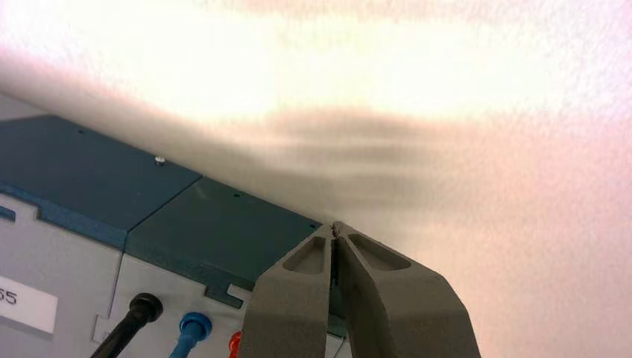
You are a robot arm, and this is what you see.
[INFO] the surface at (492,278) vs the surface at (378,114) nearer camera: the surface at (378,114)
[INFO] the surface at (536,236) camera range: 20.0 cm
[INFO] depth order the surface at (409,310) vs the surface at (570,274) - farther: the surface at (570,274)
